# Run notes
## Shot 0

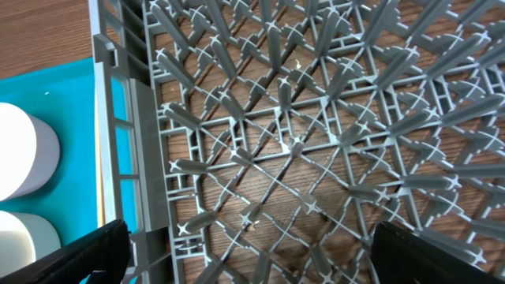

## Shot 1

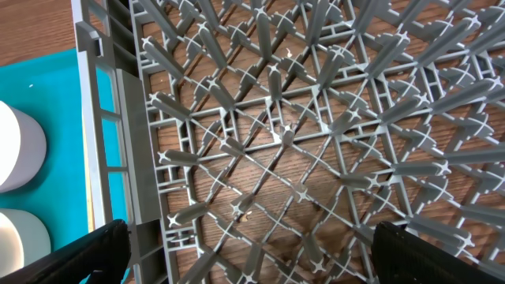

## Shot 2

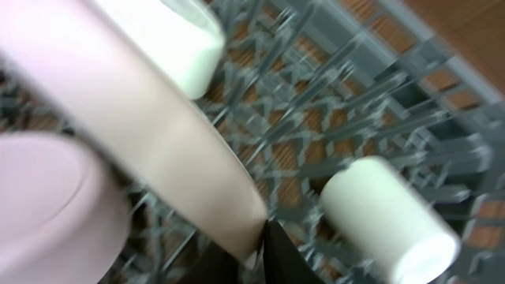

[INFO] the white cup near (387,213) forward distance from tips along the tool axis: 0.078 m
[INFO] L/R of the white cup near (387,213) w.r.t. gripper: right
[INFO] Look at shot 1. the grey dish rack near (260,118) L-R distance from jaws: right: 0.010 m
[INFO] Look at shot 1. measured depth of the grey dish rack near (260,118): 0.286 m
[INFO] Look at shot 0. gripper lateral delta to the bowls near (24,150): left: 0.260 m
